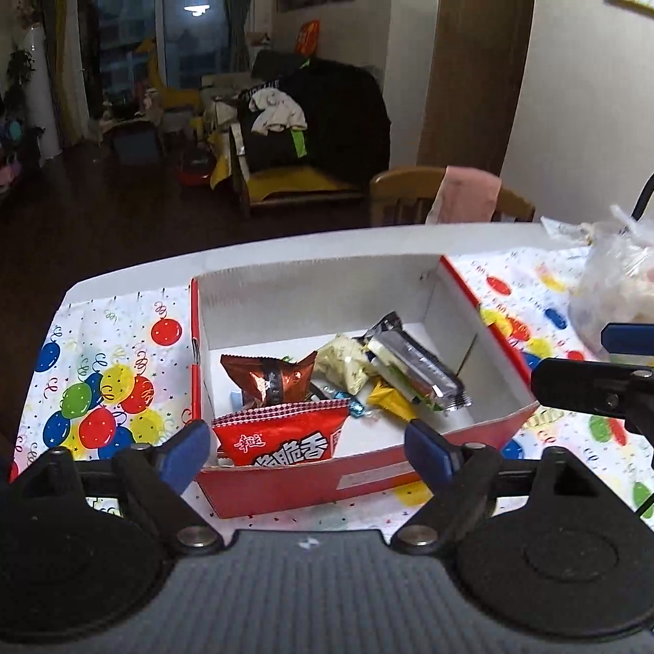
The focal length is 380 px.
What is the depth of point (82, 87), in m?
3.15
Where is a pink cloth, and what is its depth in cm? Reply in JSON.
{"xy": [448, 196], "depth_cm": 85.4}
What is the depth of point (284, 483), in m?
0.25
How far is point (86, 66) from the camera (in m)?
3.03
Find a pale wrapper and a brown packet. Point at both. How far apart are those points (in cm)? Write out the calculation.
Pale wrapper: at (345, 360), depth ≈ 36.9 cm
Brown packet: at (269, 380), depth ≈ 30.5 cm
Offset in the image plane ≈ 6.9 cm
Depth offset = 36.9 - 30.5 = 6.4 cm
Distance = √(offset in the image plane² + depth offset²) = √(6.9² + 6.4²) = 9.4 cm
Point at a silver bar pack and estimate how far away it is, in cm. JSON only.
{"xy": [418, 365], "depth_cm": 35.0}
